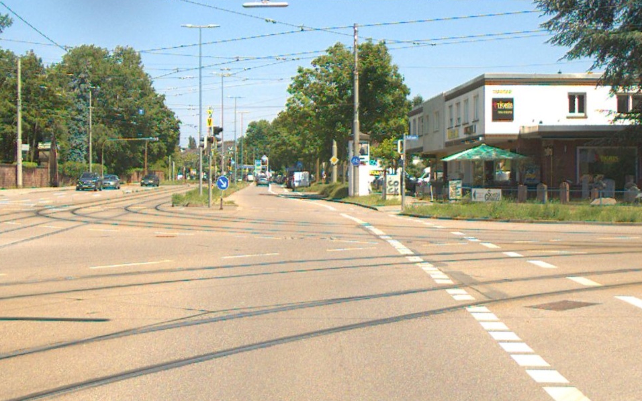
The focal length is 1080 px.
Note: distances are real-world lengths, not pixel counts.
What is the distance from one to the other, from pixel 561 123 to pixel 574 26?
15583mm

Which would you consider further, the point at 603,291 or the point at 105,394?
the point at 603,291

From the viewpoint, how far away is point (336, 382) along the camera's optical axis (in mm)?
8222

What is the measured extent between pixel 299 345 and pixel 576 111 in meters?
55.1

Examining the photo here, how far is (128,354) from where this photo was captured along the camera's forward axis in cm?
926

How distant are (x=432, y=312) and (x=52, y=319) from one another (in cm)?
421

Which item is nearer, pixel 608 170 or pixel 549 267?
pixel 549 267

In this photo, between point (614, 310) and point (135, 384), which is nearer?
point (135, 384)

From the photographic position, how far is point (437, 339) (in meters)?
10.4

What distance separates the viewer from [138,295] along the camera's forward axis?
45.1 ft

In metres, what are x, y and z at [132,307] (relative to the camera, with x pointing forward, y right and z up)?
(12.60, -2.19, -1.19)

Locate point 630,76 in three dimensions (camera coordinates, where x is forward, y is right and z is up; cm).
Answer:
(5035, 1432, 544)

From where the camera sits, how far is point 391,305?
1312 cm

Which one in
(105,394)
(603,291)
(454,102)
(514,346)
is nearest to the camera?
(105,394)

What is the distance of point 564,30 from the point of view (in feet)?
162

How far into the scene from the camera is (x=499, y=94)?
62215mm

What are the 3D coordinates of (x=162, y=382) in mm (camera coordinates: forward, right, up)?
(8083, -1176, -1287)

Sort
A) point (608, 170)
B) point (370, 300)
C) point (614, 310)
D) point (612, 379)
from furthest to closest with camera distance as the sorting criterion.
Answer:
point (608, 170)
point (370, 300)
point (614, 310)
point (612, 379)

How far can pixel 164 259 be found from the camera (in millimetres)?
19382

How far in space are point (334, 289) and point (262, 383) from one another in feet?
22.5

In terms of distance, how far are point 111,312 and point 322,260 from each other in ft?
26.9

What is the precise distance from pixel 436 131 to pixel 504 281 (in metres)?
63.1

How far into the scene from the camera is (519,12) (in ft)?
85.1
